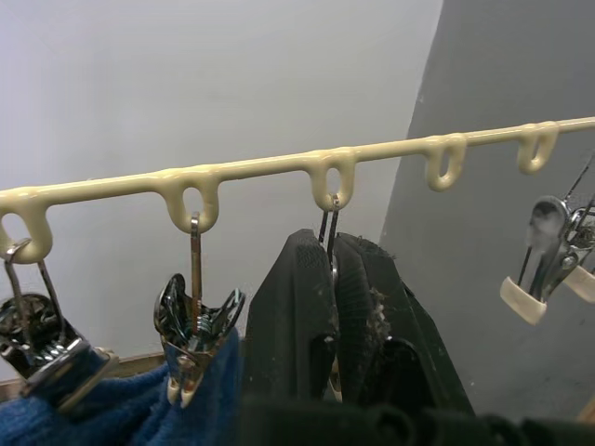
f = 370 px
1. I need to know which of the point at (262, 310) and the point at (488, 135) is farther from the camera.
point at (488, 135)
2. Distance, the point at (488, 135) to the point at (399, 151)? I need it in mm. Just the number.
41
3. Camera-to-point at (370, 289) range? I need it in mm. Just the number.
72
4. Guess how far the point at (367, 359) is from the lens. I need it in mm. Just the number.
66
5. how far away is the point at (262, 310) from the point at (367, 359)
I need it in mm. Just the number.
21
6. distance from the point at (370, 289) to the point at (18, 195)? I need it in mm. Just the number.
93
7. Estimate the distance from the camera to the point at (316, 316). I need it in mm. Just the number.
65
